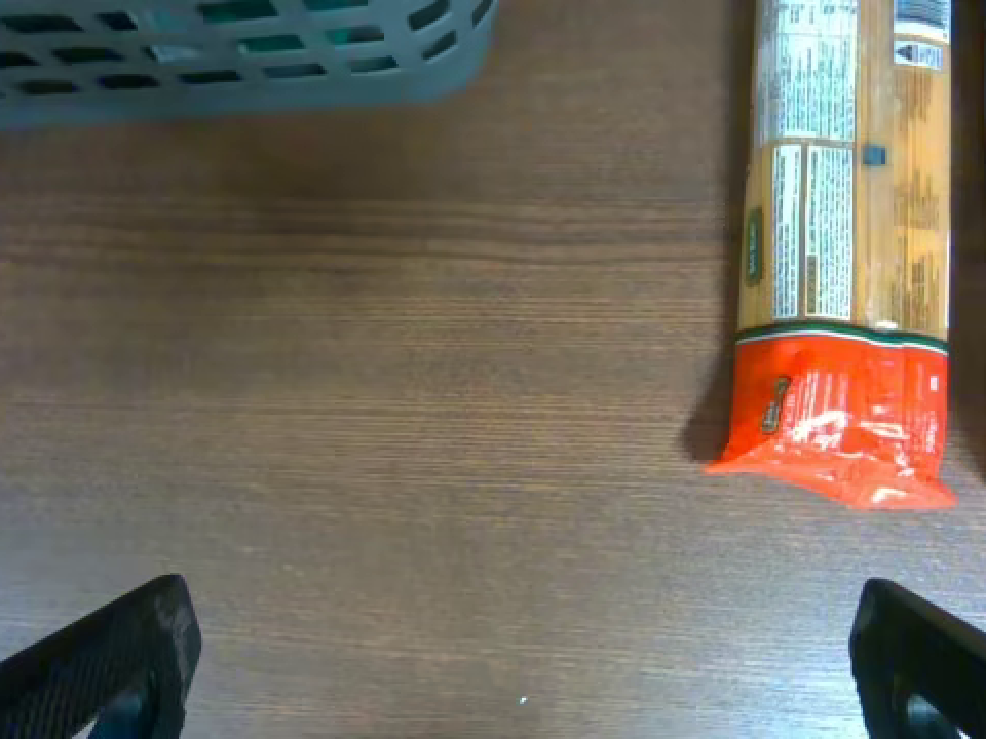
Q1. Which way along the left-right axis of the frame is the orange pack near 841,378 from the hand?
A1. right

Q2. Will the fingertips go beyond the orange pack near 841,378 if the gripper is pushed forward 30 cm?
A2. yes

